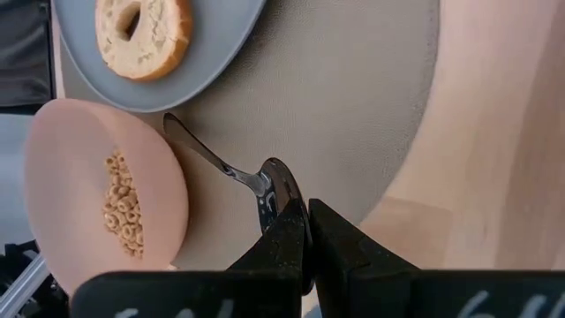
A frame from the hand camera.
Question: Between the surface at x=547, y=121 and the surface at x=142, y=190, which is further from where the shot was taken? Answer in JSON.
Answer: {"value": "surface at x=142, y=190"}

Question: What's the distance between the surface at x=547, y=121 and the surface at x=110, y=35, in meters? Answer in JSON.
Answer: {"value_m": 0.307}

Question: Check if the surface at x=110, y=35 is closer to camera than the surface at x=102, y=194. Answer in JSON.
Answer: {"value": true}

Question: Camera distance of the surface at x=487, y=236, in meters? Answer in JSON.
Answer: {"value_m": 0.152}

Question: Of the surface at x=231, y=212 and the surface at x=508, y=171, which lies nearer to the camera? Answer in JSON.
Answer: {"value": "surface at x=508, y=171"}

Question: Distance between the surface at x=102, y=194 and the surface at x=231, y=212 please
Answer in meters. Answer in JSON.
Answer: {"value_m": 0.155}

